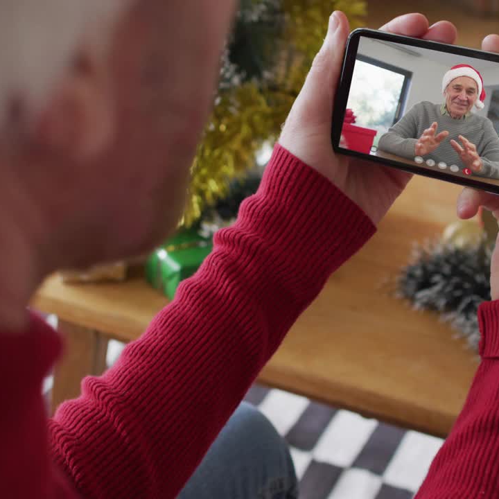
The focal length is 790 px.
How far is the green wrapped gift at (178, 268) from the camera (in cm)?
90.0
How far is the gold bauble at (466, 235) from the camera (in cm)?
95.3
